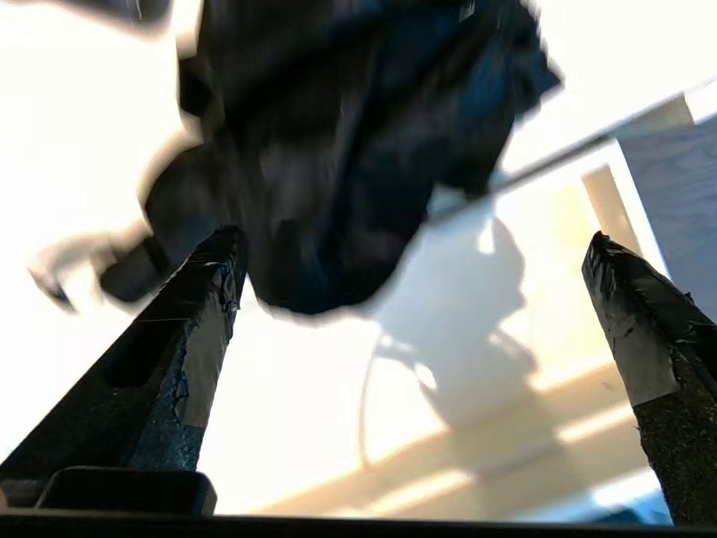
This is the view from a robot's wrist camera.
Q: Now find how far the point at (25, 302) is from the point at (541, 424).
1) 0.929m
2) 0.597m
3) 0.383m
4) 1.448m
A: 3)
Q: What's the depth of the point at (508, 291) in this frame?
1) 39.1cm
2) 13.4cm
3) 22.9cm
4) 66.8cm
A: 1)
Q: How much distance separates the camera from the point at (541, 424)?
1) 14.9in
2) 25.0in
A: 1)
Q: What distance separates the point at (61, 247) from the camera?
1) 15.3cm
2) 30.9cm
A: 2)
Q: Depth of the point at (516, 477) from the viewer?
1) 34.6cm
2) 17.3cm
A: 1)
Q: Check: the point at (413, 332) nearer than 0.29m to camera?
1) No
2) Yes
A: 1)
